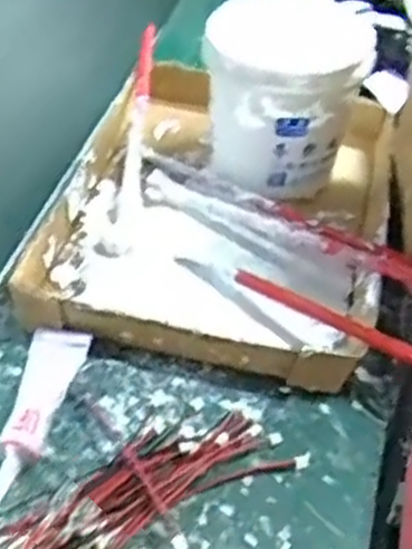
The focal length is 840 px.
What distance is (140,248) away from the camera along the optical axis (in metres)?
0.63

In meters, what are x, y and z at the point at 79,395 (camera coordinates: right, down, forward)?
(-0.080, 0.077, 0.525)

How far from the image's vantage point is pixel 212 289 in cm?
60.6

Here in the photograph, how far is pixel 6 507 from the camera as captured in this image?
1.520ft

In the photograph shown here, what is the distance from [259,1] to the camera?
0.66 meters

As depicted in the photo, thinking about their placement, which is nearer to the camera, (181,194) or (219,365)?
(219,365)

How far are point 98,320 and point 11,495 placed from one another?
12.9 centimetres

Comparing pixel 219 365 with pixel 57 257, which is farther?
pixel 57 257

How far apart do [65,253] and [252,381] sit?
0.18 meters

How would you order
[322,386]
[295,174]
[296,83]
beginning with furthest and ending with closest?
[295,174]
[296,83]
[322,386]

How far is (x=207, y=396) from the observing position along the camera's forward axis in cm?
53.5

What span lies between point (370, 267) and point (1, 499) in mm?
294

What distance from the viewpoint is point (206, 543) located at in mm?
459

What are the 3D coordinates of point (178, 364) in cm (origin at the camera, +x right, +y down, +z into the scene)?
(-1.8, 5.9, 54.8)

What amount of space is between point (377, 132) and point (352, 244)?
0.661 feet

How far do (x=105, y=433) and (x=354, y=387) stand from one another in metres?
0.17

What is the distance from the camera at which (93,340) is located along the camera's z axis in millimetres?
553

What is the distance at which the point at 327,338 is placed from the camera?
56.5 cm

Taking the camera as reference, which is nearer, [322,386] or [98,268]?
[322,386]

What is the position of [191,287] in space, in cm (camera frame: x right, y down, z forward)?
(-1.1, 1.0, 61.1)

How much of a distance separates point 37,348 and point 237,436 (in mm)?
147

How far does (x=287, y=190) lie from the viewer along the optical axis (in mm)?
708

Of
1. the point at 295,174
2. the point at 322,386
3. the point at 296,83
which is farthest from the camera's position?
the point at 295,174
